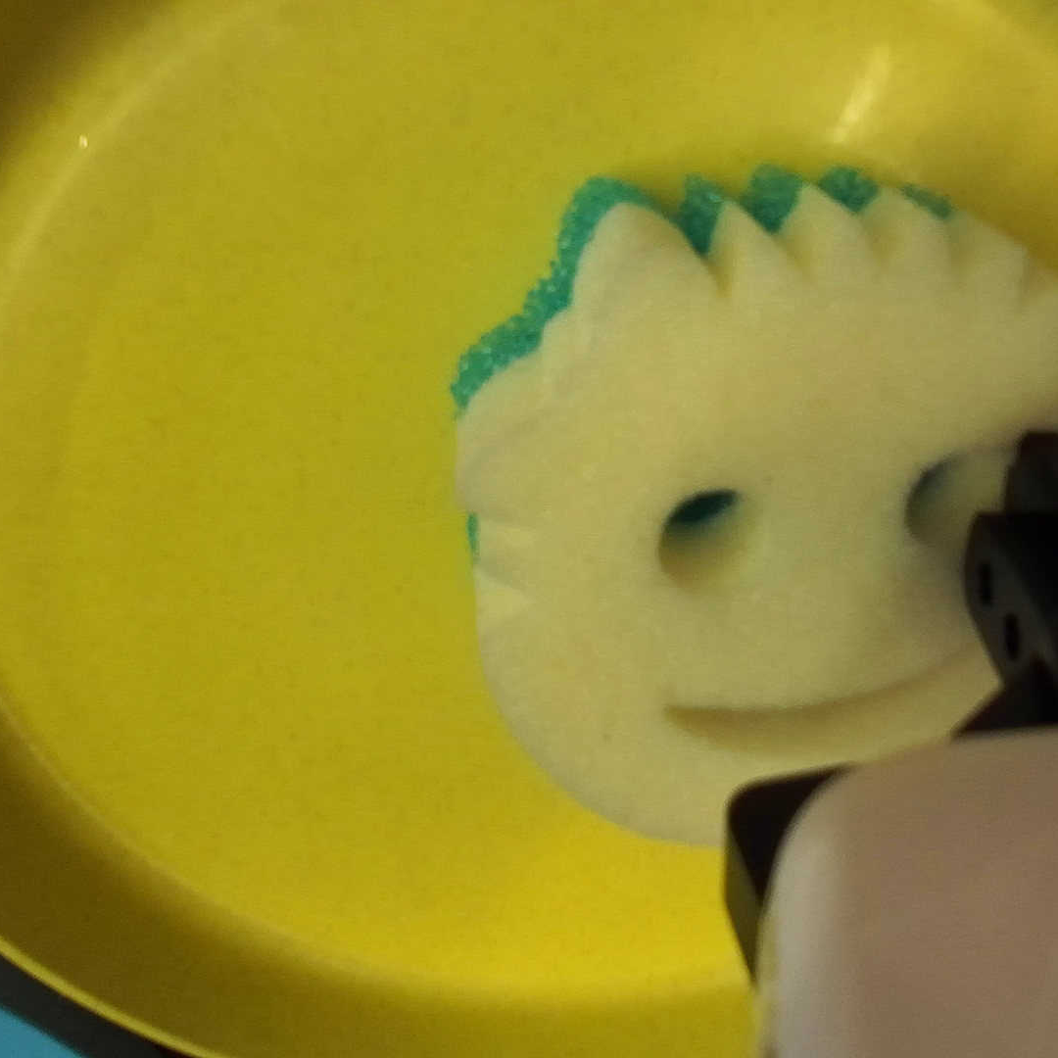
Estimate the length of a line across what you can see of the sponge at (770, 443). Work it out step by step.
True span ≈ 10.0 cm
Edge pixels: (581, 802), (905, 191)
Span in the image = √((905 - 581)² + (802 - 191)²) = 692 px
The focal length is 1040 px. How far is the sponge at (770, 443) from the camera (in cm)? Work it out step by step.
Distance = focal length × true span / span in the image = 1040 × 10.0 / 692 = 15.0 cm
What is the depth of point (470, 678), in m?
0.194
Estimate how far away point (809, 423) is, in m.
0.141
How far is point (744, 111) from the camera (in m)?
0.151
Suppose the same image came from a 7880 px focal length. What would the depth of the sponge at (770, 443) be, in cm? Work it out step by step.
Distance = focal length × true span / span in the image = 7880 × 10.0 / 692 = 113.9 cm
